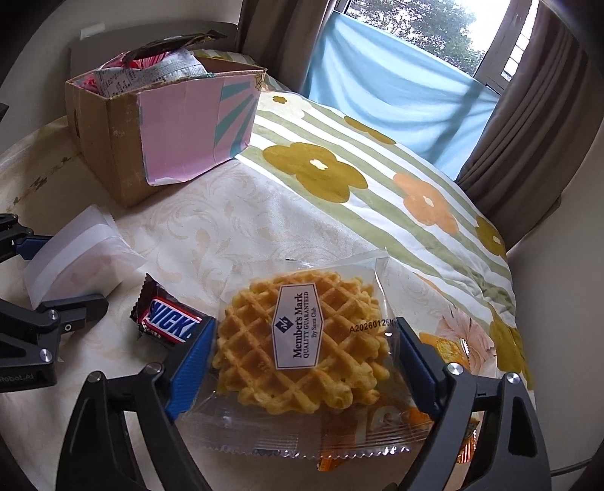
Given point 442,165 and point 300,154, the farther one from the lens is point 442,165.
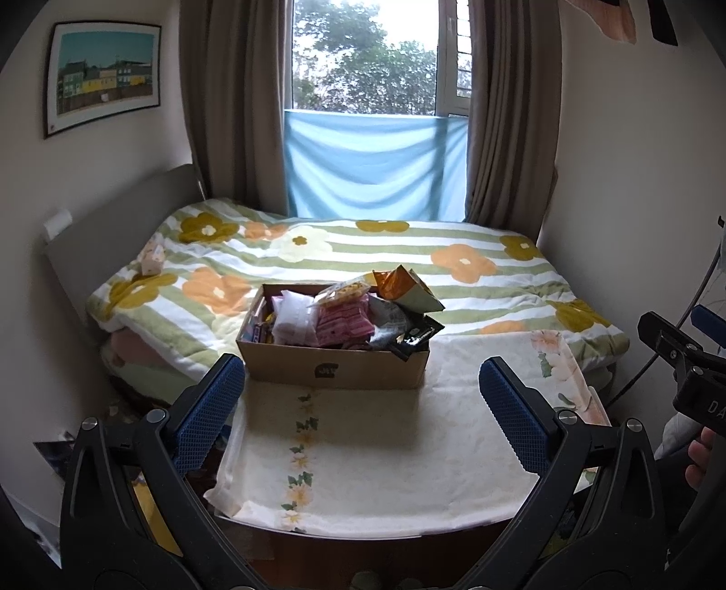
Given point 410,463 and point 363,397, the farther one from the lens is point 363,397.
